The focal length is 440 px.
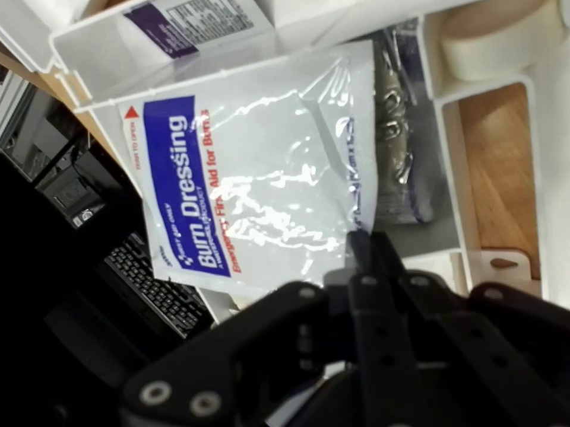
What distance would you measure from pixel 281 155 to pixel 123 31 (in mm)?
102

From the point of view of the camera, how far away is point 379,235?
160mm

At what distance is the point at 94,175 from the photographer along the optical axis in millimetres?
832

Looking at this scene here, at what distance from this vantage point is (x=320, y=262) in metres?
0.183

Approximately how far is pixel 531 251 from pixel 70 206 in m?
0.891

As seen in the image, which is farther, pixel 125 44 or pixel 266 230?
pixel 125 44

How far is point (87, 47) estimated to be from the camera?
8.11 inches

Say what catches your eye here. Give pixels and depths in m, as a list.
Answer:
- open white first-aid case (563,178): 0.134 m
- tape roll (497,47): 0.122 m

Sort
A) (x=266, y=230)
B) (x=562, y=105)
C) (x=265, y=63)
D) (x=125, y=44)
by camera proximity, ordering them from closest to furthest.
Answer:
1. (x=562, y=105)
2. (x=265, y=63)
3. (x=266, y=230)
4. (x=125, y=44)

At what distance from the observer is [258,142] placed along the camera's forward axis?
0.174m

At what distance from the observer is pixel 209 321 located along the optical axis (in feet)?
2.662

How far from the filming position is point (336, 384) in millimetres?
90

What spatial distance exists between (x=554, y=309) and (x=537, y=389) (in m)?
0.044

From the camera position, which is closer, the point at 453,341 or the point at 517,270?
the point at 453,341

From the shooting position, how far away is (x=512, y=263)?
0.205 m

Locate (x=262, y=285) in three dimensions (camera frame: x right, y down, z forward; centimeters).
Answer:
(-1.1, 3.4, 20.6)

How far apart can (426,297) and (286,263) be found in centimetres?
8.3

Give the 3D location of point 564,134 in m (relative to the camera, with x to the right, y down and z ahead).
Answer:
(0.082, -0.023, 0.127)
